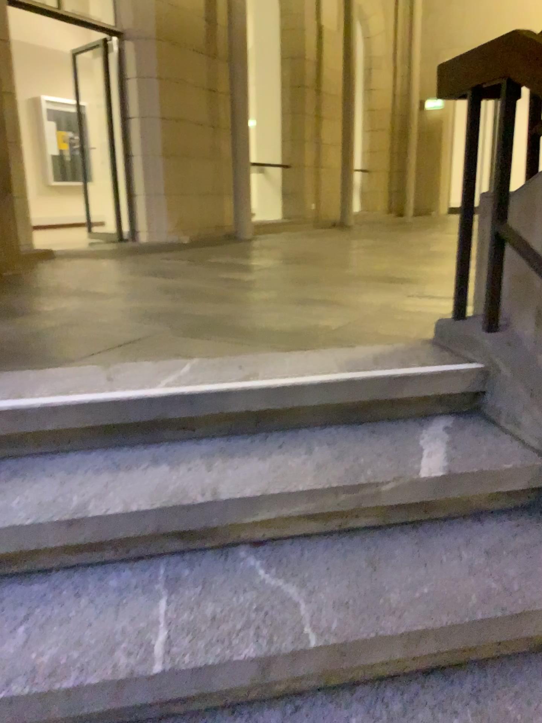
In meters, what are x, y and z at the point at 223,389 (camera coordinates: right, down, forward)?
(-0.13, 0.10, 1.68)

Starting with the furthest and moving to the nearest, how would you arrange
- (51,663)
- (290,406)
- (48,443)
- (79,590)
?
(290,406), (48,443), (79,590), (51,663)

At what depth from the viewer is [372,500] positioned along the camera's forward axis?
1.49 meters

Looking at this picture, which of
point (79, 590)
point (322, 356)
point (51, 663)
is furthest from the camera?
point (322, 356)

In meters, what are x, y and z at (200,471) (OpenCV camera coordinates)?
(-0.17, 0.30, 1.52)

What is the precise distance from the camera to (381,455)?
1.59 m

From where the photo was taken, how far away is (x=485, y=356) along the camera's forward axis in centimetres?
184

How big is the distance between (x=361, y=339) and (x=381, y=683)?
3.82 ft

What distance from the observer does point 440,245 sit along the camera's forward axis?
15.8ft

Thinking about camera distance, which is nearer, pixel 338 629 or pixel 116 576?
pixel 338 629

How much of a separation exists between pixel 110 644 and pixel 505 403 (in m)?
1.21

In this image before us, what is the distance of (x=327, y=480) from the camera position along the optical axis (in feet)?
4.82

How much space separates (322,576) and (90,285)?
2540 millimetres

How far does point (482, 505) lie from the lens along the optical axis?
1591 millimetres

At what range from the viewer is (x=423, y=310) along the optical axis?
2643 millimetres

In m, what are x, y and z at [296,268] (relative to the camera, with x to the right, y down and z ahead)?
(0.18, -0.56, 4.01)

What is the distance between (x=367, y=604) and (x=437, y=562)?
23cm

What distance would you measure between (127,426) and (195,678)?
723 mm

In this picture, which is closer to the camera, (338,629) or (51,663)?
(51,663)

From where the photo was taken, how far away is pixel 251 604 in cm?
126

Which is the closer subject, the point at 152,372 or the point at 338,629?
the point at 338,629

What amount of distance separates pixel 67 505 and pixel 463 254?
1620 mm

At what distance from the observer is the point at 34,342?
2201 millimetres
